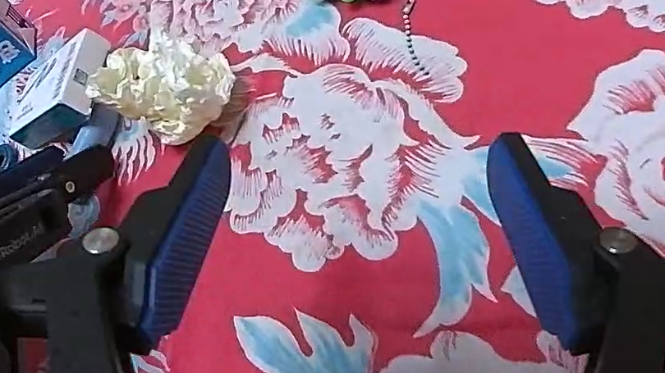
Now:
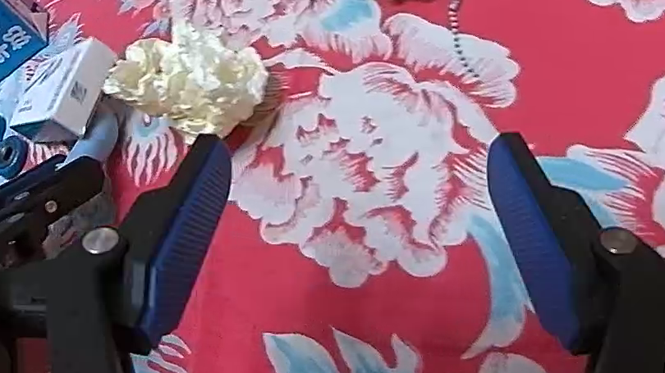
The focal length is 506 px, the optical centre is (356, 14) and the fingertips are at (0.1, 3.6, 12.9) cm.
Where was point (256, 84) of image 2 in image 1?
[224, 86]
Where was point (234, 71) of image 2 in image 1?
[204, 75]
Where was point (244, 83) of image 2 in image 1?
[212, 85]
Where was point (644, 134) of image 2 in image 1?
[586, 124]
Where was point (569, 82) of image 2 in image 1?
[514, 76]
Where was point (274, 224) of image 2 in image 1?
[242, 215]
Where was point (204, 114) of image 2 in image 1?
[176, 114]
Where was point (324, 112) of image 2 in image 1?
[287, 111]
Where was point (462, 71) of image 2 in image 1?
[414, 70]
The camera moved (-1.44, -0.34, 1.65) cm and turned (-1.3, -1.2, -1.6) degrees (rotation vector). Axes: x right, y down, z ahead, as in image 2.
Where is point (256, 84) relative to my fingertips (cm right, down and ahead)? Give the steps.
Match in image 1: (224, 86)
Lens distortion: too large to triangulate
Estimated depth ≈ 20.2 cm
Right of the camera ≈ -4.1 cm
Down from the camera ≈ 2.9 cm
From the fingertips = (right, down, depth) - fingertips = (-4.1, 2.9, 20.2) - (0.1, 3.6, 12.9) = (-4.2, -0.7, 7.3) cm
If I closed now, would that point be between the fingertips? no
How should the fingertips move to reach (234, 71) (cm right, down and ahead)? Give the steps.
Match in image 1: (204, 75)
Lens distortion: too large to triangulate
Estimated depth ≈ 19.7 cm
Right of the camera ≈ -4.9 cm
Down from the camera ≈ 2.3 cm
From the fingertips = (right, down, depth) - fingertips = (-4.9, 2.3, 19.7) - (0.1, 3.6, 12.9) = (-5.0, -1.3, 6.8) cm
If I closed now, would that point be between the fingertips? no
